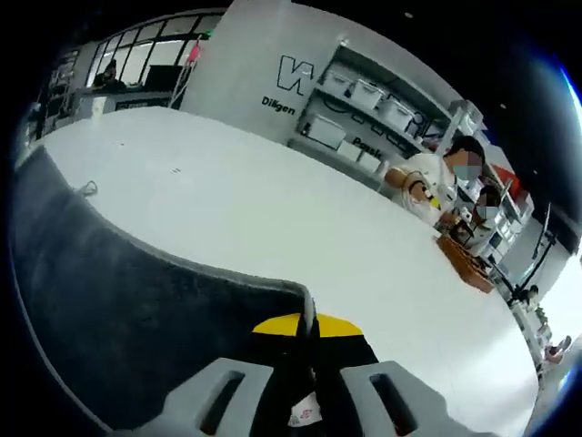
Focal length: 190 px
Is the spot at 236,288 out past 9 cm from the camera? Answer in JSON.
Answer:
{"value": true}
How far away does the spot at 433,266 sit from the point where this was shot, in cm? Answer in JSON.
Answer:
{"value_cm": 44.7}
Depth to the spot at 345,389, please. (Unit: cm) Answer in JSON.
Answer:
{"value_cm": 4.5}
